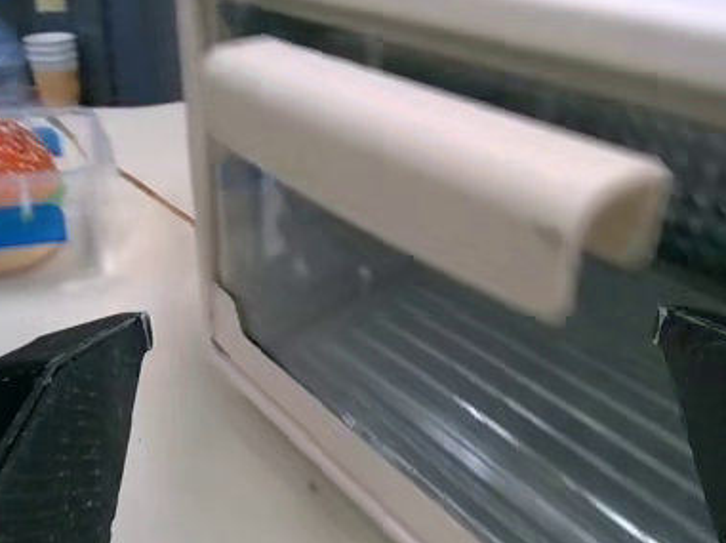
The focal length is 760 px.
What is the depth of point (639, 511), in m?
0.239
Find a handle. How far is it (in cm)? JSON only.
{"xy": [483, 191], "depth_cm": 13.8}
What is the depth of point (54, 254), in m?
0.414
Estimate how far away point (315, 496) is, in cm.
28.2
